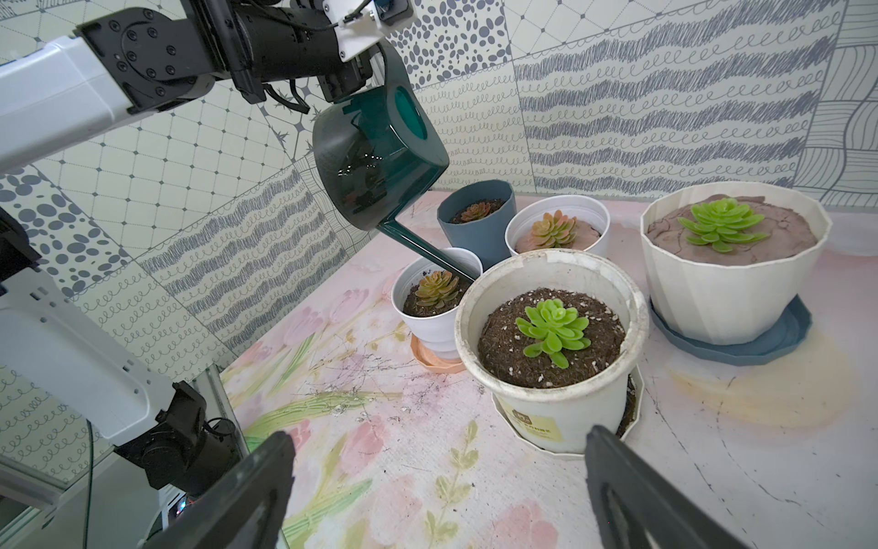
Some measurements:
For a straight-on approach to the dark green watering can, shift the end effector 6.8 cm left and 4.3 cm up.
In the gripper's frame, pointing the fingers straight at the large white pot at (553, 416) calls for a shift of 9.8 cm right and 13.0 cm down.
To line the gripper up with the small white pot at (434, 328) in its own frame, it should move 0.3 cm left and 14.2 cm down.
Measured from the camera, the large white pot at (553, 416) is 25.7 cm away.
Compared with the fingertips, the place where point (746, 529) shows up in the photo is lower.
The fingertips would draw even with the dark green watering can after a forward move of 31.8 cm.
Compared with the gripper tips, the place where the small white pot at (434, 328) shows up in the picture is higher.
